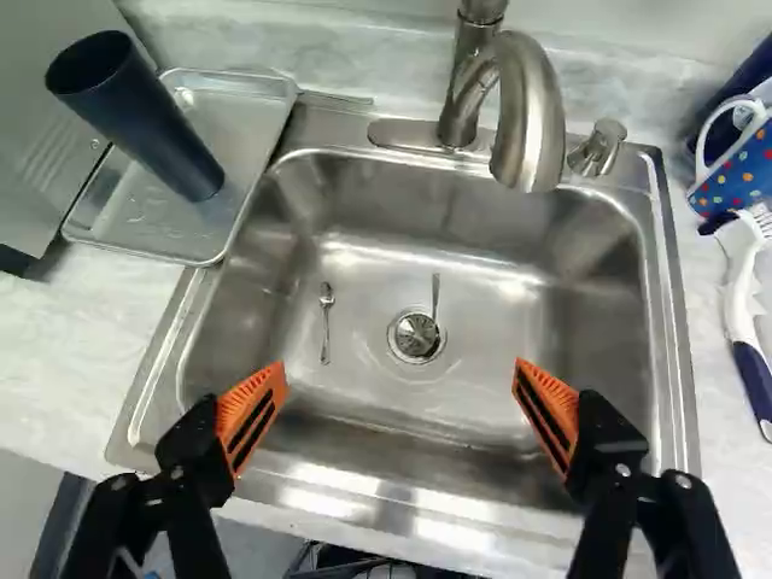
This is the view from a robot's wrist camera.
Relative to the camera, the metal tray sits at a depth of 39.3 cm.
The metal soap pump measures 4.6 cm across.
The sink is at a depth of 52.5 cm.
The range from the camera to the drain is 54.2 cm.
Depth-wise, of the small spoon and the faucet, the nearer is the faucet.
